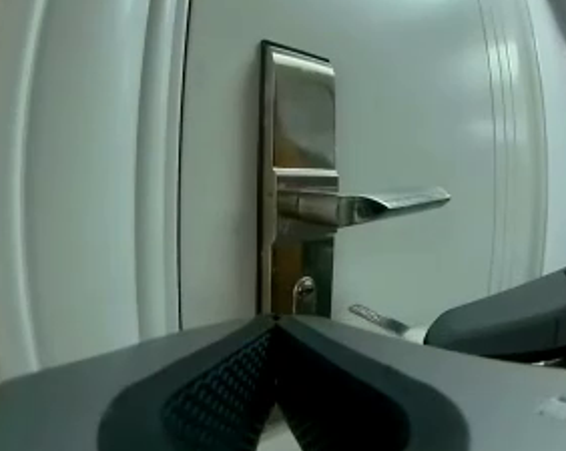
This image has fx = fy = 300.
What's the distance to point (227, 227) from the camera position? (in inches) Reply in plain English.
Somewhere near 8.2 in.
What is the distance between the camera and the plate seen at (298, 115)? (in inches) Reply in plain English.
I'd estimate 8.7 in.
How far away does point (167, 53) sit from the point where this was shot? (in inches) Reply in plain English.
6.4 in or so.
